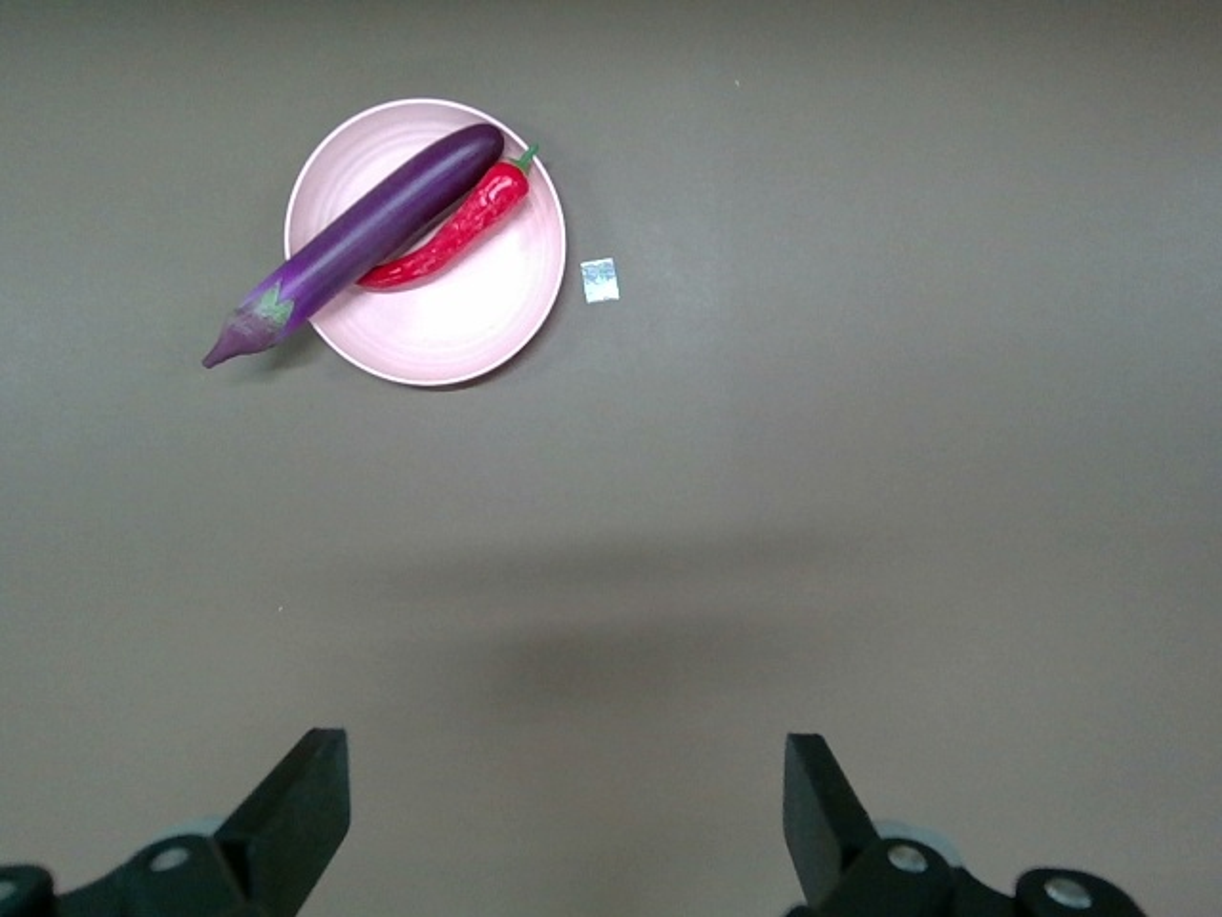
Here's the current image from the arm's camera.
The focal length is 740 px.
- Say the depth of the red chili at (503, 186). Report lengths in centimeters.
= 51.4
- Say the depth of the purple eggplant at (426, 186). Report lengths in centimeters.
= 50.2
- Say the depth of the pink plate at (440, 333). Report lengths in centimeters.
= 54.7
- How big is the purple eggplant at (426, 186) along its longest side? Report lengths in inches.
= 10.1
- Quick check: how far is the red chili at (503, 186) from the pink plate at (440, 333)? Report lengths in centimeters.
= 11.4
